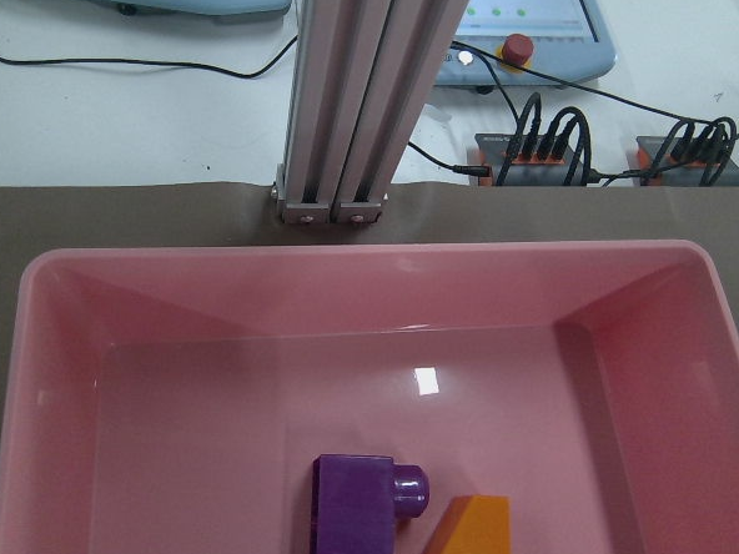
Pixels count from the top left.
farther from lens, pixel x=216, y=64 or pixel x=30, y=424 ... pixel x=216, y=64
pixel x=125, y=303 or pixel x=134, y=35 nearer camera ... pixel x=125, y=303
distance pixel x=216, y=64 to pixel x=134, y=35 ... 8.0 centimetres
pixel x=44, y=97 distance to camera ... 49.7 centimetres
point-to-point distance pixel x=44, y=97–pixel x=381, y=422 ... 40.8 centimetres
